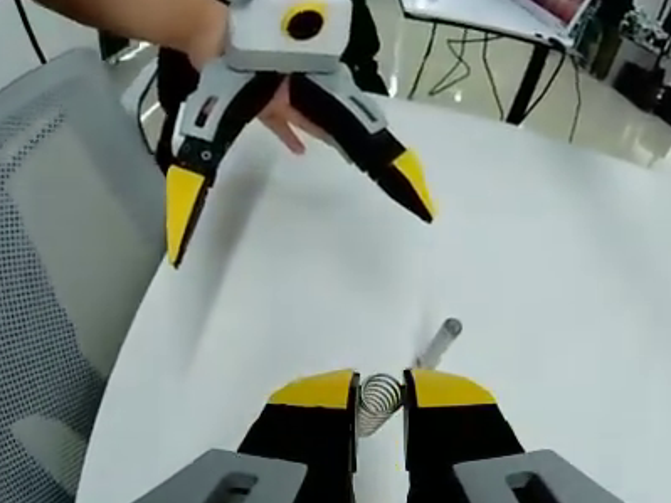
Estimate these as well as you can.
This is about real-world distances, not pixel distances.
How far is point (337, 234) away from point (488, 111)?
In the real scene, point (337, 234) and point (488, 111) are separated by 213.7cm, point to point.

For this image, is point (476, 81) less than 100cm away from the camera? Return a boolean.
False

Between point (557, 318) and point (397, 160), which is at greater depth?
Of point (557, 318) and point (397, 160), the more remote from the camera is point (557, 318).

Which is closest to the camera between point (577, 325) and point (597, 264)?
Comparing point (577, 325) with point (597, 264), the nearer to the camera is point (577, 325).

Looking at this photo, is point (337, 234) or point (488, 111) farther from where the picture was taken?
Between point (488, 111) and point (337, 234), the one that lies farther from the camera is point (488, 111).

